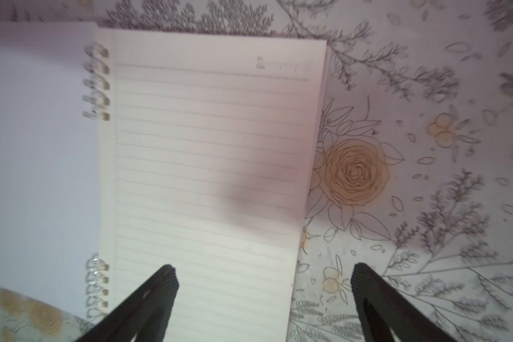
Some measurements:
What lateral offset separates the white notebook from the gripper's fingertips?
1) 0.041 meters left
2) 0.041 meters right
1
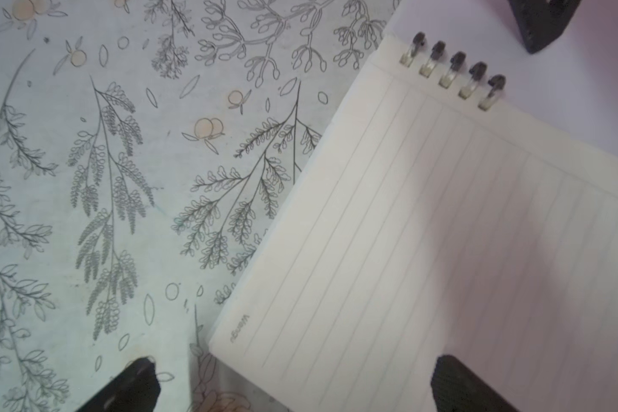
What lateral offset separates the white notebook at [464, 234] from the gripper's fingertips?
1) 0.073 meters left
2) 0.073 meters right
2
